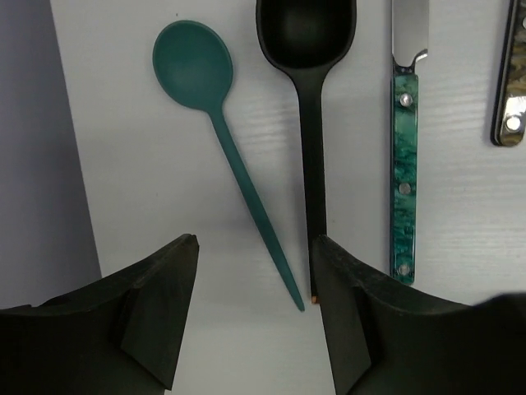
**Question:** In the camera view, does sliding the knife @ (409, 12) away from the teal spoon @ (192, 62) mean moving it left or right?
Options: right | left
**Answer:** right

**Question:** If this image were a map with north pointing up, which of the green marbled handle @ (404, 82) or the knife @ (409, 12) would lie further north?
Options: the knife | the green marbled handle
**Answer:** the knife

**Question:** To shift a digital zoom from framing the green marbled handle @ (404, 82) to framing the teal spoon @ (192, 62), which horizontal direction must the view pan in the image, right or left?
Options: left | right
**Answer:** left

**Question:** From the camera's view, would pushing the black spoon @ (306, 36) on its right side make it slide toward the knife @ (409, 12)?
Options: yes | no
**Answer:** no

